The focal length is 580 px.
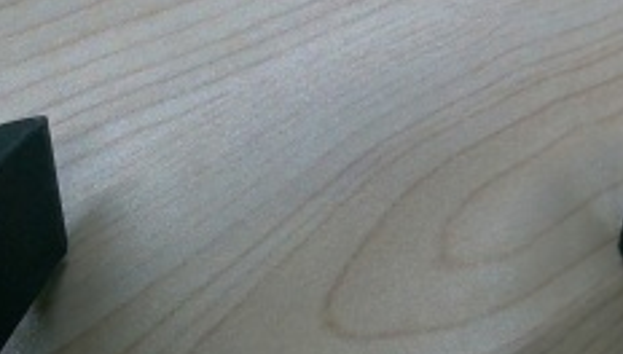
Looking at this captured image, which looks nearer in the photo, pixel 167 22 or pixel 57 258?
pixel 57 258

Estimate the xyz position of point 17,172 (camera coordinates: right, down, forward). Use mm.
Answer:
(-39, -1, 75)

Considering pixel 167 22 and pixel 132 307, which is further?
pixel 167 22

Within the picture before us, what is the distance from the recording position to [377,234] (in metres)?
0.108

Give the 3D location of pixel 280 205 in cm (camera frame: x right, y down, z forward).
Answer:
(-0.6, 0.5, 10.9)

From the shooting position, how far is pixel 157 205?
108mm

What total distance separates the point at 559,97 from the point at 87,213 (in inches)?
3.77

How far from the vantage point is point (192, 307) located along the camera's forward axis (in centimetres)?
10.2

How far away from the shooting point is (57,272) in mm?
103

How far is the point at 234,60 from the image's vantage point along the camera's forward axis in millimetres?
119

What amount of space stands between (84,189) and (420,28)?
2.98 inches

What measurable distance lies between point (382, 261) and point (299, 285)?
1.6cm

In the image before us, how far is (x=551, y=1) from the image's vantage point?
0.128m

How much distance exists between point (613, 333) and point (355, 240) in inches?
1.85

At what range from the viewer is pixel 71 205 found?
107mm

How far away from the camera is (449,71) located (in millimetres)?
121

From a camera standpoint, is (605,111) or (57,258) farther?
(605,111)

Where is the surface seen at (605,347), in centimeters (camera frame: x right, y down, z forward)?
(5.0, 2.9, 10.3)

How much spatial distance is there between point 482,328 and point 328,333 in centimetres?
2.6

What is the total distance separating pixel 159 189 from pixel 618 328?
8.5 cm

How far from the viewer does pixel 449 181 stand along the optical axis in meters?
0.112
